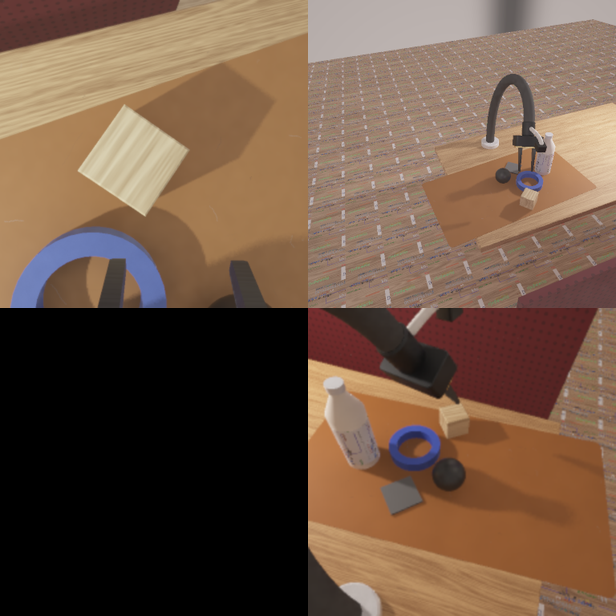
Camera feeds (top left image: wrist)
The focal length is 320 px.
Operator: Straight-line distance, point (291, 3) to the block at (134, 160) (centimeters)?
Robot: I'd say 20.9 cm.
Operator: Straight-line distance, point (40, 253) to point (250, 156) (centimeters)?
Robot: I'd say 18.2 cm.
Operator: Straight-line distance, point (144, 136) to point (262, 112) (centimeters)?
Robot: I'd say 12.2 cm.
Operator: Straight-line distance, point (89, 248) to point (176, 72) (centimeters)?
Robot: I'd say 15.6 cm.
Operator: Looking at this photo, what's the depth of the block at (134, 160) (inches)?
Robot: Close to 8.1 in.
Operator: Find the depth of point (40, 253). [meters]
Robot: The depth is 0.223 m.
